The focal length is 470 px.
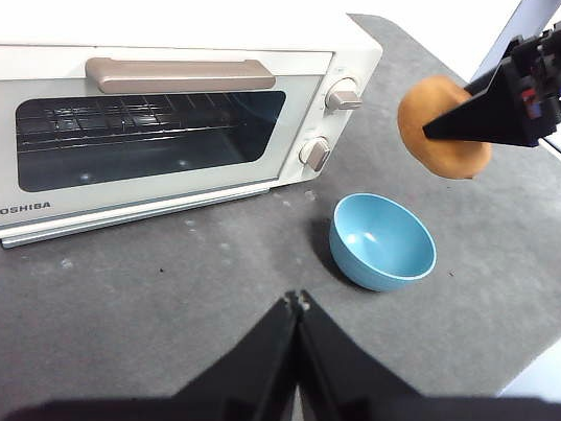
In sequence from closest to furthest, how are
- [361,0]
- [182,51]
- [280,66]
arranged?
[182,51]
[280,66]
[361,0]

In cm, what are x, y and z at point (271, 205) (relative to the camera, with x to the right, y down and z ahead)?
(-1.1, -0.6, 56.8)

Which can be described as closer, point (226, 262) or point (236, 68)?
point (236, 68)

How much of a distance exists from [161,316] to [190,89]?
0.200 m

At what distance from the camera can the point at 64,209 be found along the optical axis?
0.410 m

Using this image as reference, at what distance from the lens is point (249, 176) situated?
1.682 feet

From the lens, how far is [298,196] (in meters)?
0.597

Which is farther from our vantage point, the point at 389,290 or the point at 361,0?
the point at 361,0

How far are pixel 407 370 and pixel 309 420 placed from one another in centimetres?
39.6

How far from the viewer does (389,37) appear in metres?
1.111

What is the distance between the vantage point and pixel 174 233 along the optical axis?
49.0cm

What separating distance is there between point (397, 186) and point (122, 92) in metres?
0.463

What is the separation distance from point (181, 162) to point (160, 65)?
0.407 ft

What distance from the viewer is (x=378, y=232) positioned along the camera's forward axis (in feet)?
1.838

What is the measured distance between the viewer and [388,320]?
50.1cm

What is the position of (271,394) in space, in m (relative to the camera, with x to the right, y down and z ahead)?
(-0.002, 0.033, 0.085)

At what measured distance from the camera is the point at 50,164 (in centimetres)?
36.7

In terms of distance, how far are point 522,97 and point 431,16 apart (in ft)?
3.748

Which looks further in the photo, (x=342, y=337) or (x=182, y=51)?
(x=182, y=51)

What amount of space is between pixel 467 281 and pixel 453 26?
112.5 cm

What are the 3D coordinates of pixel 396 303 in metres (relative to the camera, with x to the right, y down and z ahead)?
(0.129, 0.103, 0.523)

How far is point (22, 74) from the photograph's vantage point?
299mm

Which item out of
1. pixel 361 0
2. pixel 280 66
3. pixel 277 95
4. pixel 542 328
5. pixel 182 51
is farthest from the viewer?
pixel 361 0
